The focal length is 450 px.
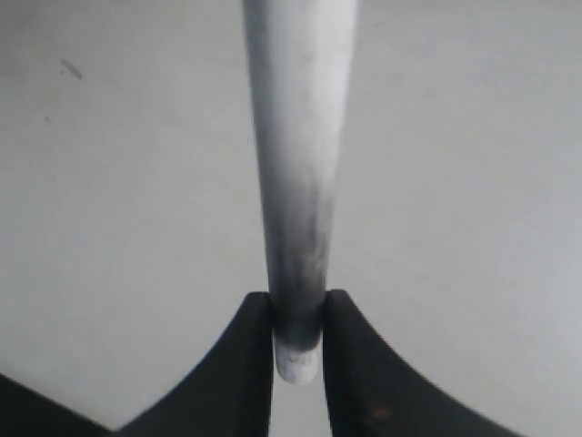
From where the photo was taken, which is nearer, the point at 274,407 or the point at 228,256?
the point at 228,256

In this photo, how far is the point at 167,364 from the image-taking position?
0.298 metres

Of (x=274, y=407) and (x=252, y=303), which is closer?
(x=252, y=303)

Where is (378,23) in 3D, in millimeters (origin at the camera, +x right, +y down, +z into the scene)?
(44, -87, 222)

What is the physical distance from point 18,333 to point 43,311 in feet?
0.091

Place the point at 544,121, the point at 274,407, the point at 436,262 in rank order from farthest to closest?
the point at 274,407, the point at 436,262, the point at 544,121

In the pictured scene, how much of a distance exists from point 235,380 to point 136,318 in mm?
236

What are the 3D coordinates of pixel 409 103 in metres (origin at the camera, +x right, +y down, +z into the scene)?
(0.062, -0.050, 0.231)

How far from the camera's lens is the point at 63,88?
0.251 metres

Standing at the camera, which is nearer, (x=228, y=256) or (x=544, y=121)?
(x=544, y=121)

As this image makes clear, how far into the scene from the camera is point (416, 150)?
23.7 cm

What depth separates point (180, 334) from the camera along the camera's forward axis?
29.0 centimetres

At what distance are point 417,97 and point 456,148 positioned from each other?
3.4cm

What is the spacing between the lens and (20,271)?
0.290 metres

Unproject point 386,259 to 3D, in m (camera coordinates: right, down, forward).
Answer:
(0.056, 0.033, 0.257)

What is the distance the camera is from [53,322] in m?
0.299

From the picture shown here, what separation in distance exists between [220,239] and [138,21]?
12.7 cm

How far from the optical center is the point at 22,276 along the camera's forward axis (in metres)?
0.291

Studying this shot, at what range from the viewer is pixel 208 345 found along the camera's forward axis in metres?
0.290

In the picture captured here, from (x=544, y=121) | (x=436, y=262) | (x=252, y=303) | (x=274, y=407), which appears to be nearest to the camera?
(x=252, y=303)

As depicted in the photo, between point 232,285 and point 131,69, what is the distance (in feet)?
0.447

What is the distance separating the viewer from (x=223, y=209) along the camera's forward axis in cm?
26.1

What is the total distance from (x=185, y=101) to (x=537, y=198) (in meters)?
0.194
